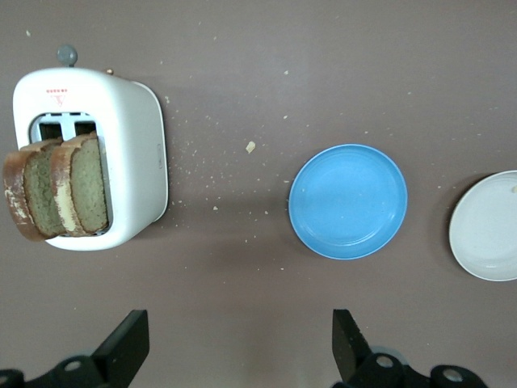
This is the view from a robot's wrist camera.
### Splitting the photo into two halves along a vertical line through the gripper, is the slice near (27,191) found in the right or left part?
Left.

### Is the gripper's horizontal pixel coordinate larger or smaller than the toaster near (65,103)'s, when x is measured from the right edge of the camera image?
Smaller.

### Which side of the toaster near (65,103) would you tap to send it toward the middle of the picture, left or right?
Left.

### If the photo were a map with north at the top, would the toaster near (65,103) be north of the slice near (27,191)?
Yes.

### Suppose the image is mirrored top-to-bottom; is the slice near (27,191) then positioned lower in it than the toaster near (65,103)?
No.

